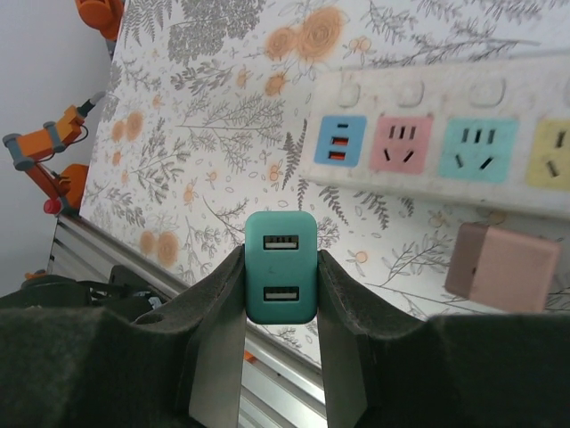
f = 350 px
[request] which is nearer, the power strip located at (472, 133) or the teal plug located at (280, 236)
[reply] teal plug
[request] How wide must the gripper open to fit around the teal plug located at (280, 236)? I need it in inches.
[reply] 1.0
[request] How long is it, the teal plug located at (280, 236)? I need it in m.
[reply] 0.040
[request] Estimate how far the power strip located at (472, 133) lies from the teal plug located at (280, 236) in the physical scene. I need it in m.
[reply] 0.132
